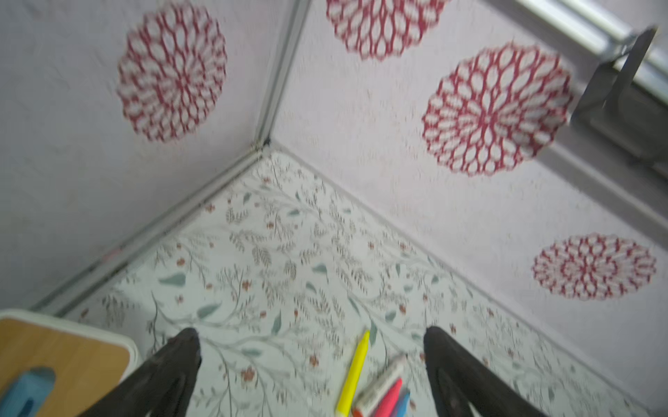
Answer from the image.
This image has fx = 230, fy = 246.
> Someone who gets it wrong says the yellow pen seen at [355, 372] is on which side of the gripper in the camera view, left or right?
Left
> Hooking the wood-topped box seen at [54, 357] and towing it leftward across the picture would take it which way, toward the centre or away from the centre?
Away from the centre
